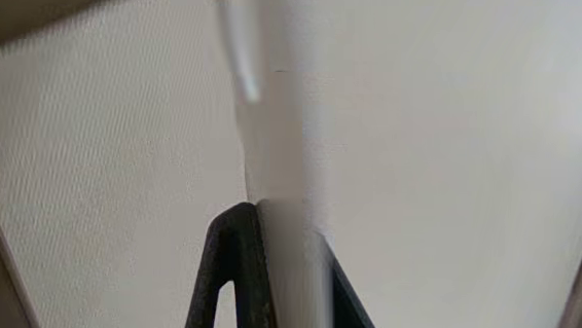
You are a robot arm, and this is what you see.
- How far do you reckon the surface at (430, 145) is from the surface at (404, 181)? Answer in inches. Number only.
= 1.4
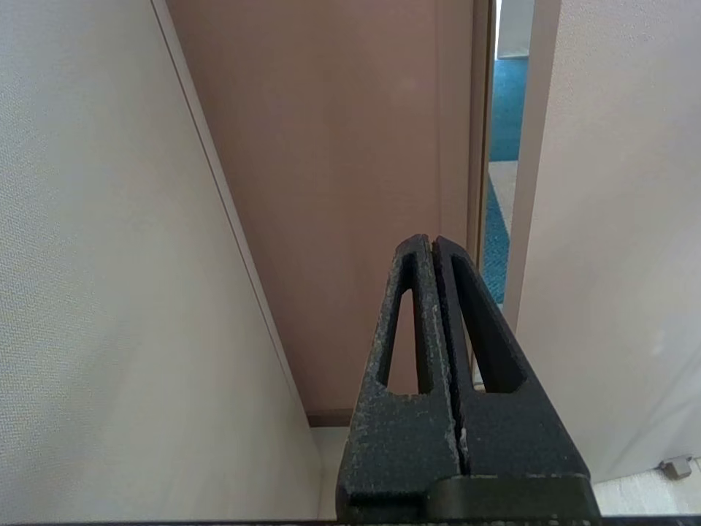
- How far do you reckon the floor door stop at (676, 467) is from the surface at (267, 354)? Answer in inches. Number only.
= 31.3
